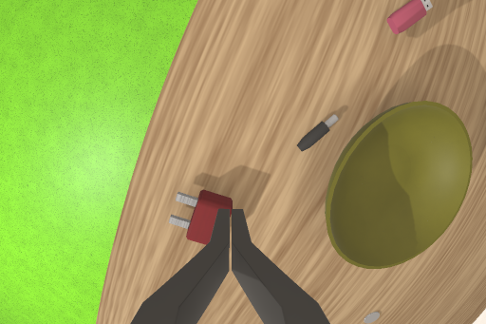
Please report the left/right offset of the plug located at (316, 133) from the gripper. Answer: right by 6.3 cm
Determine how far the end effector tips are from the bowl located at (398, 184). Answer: 17.8 cm
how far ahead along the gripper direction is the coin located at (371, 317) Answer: 10.1 cm
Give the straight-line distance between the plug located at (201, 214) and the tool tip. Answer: 8.4 cm
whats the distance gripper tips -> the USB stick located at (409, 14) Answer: 20.1 cm
